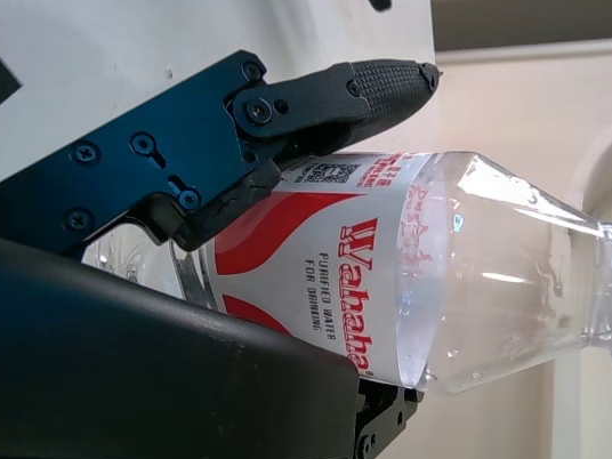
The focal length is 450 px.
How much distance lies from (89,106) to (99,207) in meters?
0.19

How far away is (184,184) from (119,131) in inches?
0.52

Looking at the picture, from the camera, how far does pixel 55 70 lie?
21.9 cm

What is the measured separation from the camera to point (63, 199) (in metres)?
0.07

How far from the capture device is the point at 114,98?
24.8 cm

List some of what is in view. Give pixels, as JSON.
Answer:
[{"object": "bottle", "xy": [409, 268]}]

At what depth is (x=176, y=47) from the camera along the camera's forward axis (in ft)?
0.93

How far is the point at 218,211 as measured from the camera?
0.09m

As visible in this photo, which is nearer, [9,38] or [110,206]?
[110,206]

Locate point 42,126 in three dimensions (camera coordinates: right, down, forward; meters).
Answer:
(-0.122, -0.048, 0.216)

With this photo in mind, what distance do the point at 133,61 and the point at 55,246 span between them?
0.22 meters

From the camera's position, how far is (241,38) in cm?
33.6

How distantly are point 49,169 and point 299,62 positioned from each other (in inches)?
14.74

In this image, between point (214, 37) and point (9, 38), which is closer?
point (9, 38)

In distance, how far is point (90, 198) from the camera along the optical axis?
7.3cm

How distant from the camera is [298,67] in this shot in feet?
1.36

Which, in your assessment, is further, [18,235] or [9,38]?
[9,38]

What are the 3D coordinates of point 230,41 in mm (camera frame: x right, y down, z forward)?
(-54, -133, 326)
